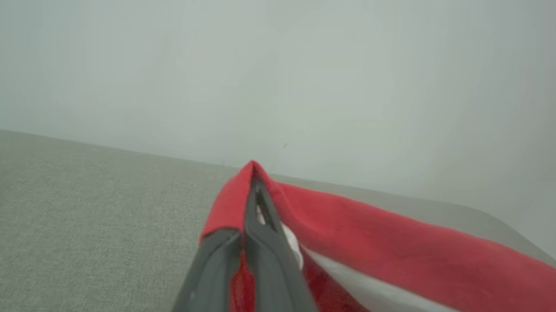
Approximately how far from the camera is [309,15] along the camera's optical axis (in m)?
0.575

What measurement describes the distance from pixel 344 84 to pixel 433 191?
417 mm

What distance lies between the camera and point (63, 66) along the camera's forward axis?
482 mm

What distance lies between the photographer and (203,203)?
32.2cm

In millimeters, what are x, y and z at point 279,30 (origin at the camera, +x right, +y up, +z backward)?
(1, 237, -569)

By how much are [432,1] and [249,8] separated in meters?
0.366

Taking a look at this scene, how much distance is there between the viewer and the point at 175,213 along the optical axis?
28.9 cm

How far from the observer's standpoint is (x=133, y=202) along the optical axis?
283mm

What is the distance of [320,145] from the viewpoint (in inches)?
26.93

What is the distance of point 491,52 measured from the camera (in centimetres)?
70.8

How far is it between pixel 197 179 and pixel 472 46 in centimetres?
66.9

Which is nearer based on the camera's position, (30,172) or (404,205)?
(30,172)

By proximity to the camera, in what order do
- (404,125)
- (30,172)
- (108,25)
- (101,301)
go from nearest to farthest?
(101,301)
(30,172)
(108,25)
(404,125)

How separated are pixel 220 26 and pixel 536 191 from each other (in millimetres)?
1043

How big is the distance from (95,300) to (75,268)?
0.112ft

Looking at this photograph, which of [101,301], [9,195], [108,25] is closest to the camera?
[101,301]

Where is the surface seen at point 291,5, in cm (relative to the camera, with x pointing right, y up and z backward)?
(2.3, 27.7, -55.9)

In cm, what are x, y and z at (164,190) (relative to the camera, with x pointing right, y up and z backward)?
(-13.2, -3.9, -32.3)

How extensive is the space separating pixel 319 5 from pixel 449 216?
17.67 inches

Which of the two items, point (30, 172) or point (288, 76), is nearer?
point (30, 172)

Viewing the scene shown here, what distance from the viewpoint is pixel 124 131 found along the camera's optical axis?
551mm

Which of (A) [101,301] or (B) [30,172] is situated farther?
(B) [30,172]

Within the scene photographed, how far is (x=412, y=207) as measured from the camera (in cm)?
52.8
